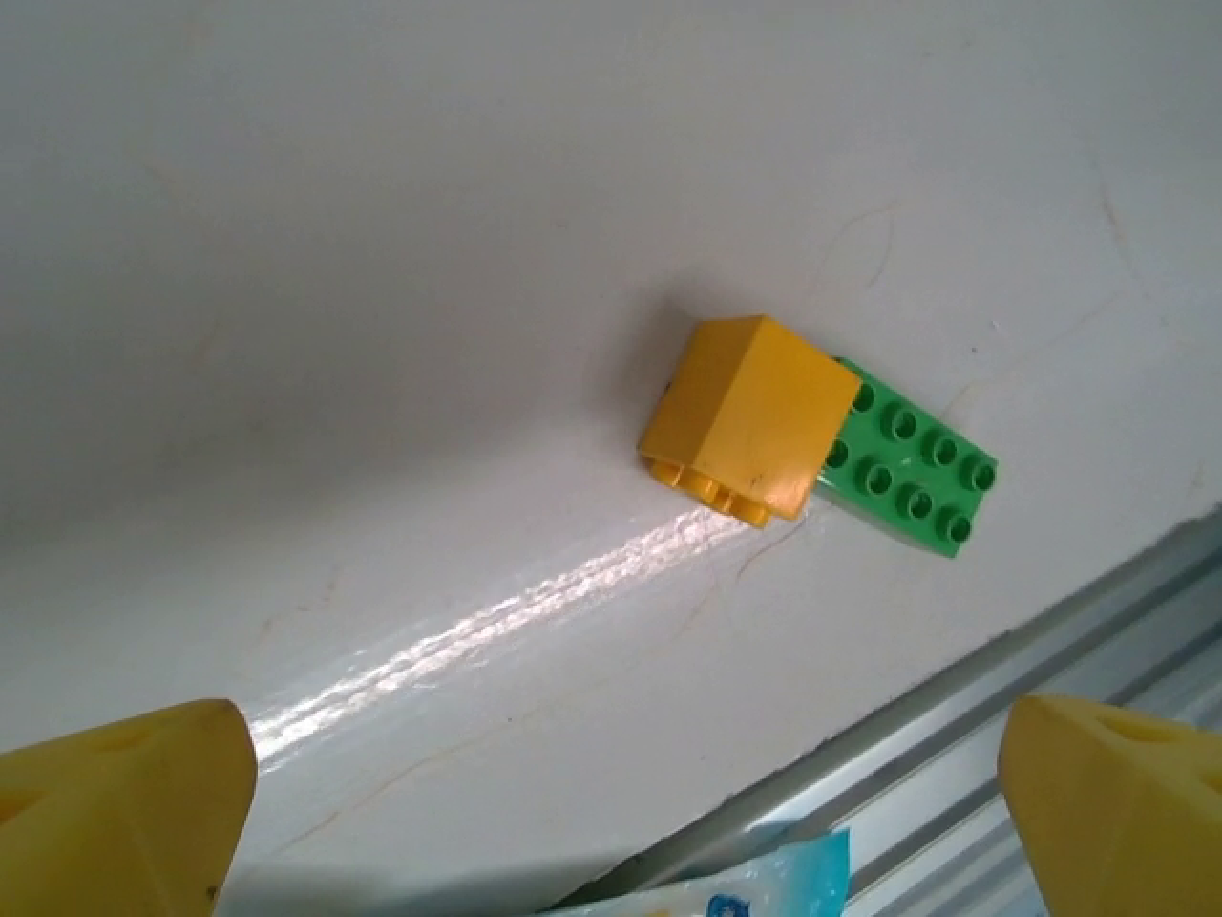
dist the green brick @ column 898, row 463 to the orange-yellow block @ column 749, row 419 (inches)	2.2
the orange-yellow block @ column 749, row 419-the green brick closer to camera	orange-yellow block
the orange-yellow block @ column 749, row 419 width (real) (inches)	1.6
